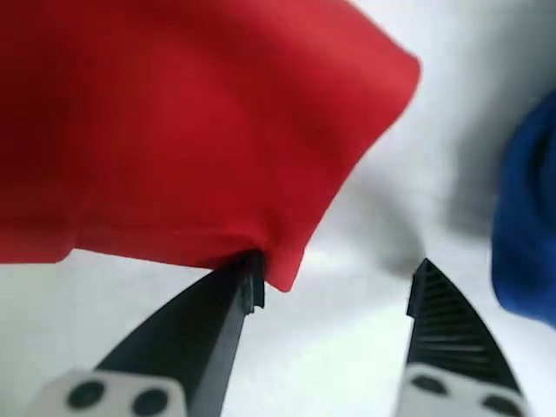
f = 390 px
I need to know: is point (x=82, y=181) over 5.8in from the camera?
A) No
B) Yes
A) No
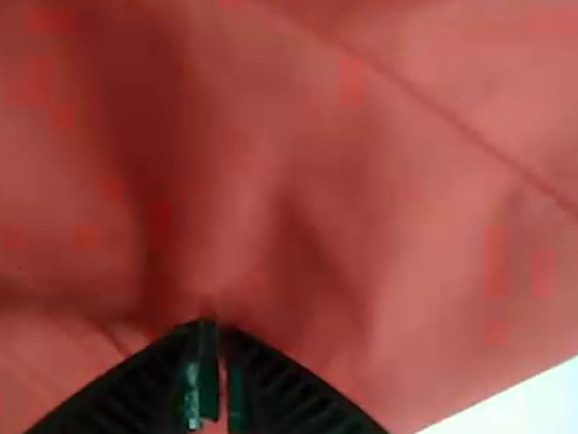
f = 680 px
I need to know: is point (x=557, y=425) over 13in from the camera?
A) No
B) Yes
A) No
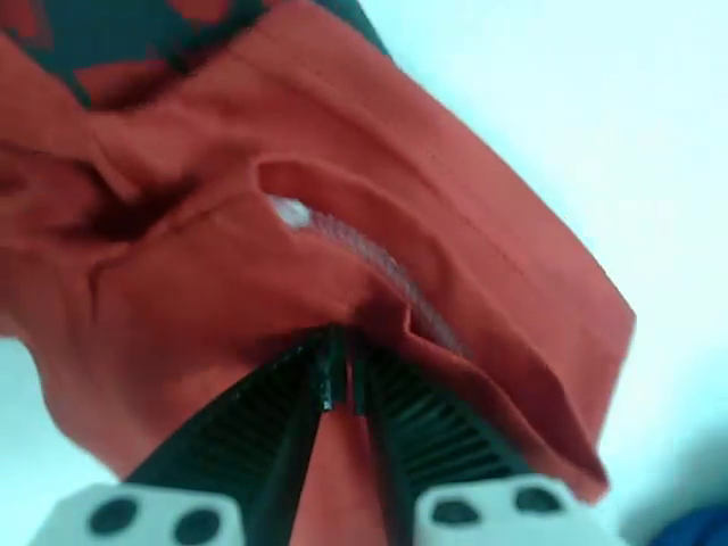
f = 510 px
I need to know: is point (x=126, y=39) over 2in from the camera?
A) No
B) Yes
B) Yes
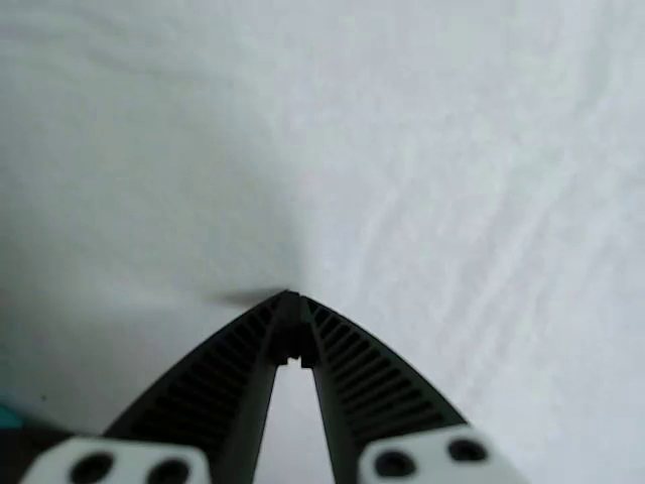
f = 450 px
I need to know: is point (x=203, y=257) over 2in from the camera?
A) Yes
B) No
A) Yes
